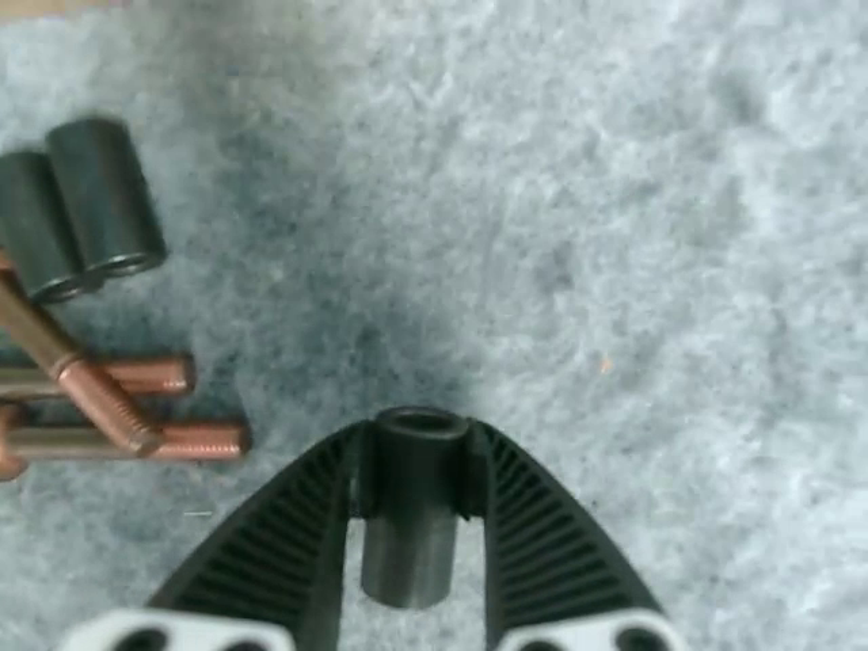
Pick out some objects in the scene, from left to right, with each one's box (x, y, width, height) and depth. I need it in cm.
1. copper bolt: [0, 274, 161, 182]; 14.1 cm
2. copper bolt: [0, 355, 195, 46]; 14.6 cm
3. copper bolt: [0, 404, 250, 77]; 15.2 cm

